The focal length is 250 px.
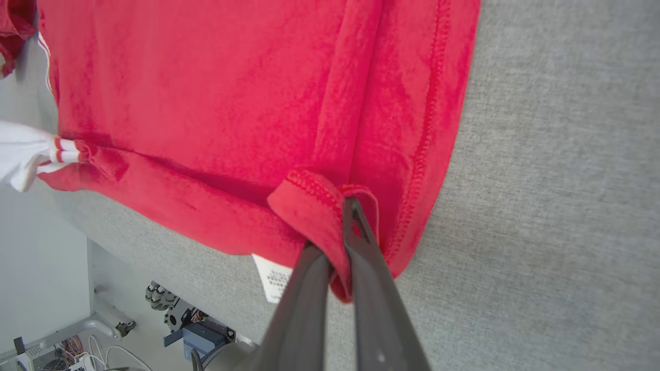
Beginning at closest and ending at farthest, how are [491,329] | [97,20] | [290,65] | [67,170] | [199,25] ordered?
1. [491,329]
2. [290,65]
3. [199,25]
4. [97,20]
5. [67,170]

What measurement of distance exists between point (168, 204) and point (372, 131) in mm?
157

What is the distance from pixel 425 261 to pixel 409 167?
0.048 meters

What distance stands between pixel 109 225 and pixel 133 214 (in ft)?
0.169

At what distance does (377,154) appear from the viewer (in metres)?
0.127

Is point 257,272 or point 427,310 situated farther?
point 257,272

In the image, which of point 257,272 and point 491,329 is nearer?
point 491,329

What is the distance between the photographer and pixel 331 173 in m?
0.130

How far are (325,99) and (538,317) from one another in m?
0.142

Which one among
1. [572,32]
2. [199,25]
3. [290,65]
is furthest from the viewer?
[199,25]

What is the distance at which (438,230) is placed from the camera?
0.123 meters

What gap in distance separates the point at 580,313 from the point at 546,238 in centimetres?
3.6

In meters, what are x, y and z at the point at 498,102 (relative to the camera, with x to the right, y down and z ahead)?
(0.072, -0.035, 0.108)

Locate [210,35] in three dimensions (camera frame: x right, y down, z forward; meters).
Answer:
(-0.078, -0.097, 0.163)

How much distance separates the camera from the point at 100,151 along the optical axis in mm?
215

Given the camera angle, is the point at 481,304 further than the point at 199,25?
No

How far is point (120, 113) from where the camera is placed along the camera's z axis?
212 mm

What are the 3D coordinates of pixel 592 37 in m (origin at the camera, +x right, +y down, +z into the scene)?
(0.103, -0.058, 0.094)

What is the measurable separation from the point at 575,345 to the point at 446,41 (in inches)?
5.73

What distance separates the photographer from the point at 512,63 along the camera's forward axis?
0.344ft

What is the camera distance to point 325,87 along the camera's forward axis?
5.27 inches

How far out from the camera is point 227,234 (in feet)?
0.555

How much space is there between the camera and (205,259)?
0.648 ft
